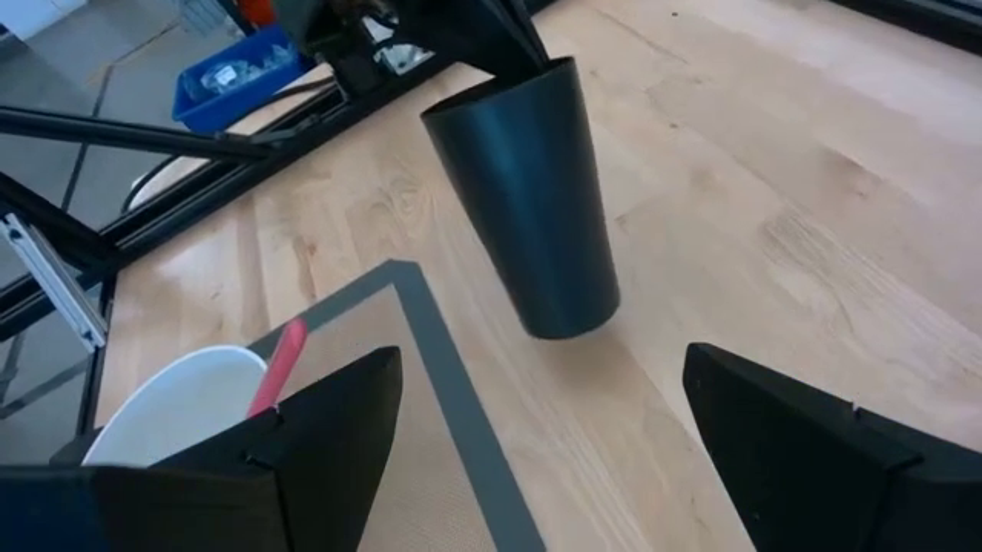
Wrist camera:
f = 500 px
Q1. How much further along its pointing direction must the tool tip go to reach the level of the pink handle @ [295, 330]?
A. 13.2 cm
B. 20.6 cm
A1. A. 13.2 cm

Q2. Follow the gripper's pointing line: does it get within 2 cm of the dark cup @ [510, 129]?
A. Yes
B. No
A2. B. No

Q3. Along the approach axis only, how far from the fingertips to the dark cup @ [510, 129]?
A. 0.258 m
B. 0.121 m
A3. B. 0.121 m

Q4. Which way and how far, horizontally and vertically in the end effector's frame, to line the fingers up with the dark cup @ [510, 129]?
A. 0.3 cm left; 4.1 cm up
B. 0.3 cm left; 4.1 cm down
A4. A. 0.3 cm left; 4.1 cm up

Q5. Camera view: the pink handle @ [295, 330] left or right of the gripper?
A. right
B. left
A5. B. left

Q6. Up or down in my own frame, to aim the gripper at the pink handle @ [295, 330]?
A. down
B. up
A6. A. down

